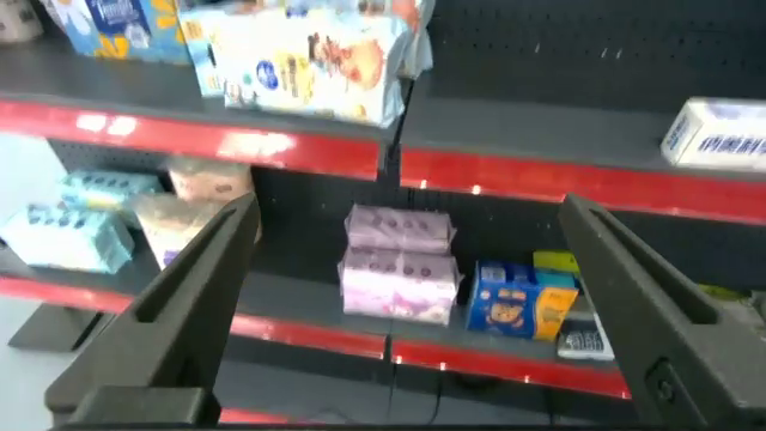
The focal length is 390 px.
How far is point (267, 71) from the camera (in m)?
0.42
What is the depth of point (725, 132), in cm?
37.7
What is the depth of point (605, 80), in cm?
55.4
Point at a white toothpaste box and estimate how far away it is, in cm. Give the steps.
Position in the image: (716, 135)
Opposite edges: (712, 167), (716, 100)
Apparent size = √((716 - 712)² + (167 - 100)²) = 67 px
True size ≈ 6.8 cm
Depth = focal length × true size / apparent size = 390 × 6.8 / 67 = 39.6 cm
